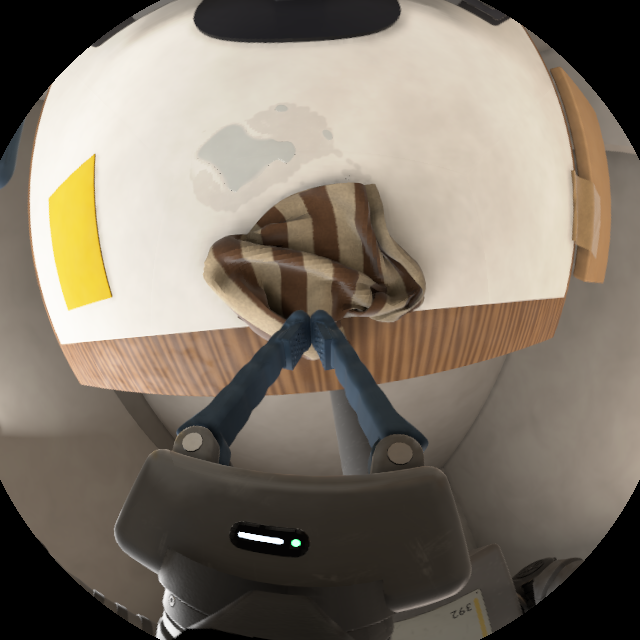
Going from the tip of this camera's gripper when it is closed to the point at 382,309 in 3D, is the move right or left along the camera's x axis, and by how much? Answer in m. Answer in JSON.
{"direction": "right", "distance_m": 0.067}

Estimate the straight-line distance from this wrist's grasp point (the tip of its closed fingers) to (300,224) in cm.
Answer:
9.3

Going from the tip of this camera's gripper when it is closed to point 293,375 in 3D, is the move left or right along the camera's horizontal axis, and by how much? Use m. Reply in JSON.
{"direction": "left", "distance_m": 0.028}

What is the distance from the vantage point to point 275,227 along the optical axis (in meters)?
0.176

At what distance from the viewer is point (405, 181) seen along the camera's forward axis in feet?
0.576

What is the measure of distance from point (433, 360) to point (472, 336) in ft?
0.253

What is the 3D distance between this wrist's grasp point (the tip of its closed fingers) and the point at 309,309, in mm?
24

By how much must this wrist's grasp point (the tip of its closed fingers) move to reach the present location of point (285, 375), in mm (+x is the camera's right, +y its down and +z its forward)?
(-39, 67, 99)

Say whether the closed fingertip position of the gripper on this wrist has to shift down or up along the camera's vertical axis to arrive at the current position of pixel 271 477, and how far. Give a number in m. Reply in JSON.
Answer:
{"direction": "down", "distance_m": 0.038}

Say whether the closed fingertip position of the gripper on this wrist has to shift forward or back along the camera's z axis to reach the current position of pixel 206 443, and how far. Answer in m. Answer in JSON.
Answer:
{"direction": "back", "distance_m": 0.113}

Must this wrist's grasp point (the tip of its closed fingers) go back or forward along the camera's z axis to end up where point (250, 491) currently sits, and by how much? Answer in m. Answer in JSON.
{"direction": "back", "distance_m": 0.135}

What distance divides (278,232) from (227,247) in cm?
4.8

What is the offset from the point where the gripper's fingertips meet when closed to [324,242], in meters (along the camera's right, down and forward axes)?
(0.011, -0.080, 0.021)

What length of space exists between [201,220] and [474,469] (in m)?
2.915

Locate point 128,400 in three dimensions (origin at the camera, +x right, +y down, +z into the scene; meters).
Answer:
(-1.399, 0.588, 1.055)

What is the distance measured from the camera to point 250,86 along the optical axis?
0.381 feet

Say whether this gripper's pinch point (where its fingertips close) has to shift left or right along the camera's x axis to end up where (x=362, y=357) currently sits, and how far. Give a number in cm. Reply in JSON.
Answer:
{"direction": "right", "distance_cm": 6.2}

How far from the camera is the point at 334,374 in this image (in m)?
0.281

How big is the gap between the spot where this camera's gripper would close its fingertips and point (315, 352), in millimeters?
46

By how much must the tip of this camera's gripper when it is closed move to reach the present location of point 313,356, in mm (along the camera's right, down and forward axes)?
(0, 31, 41)
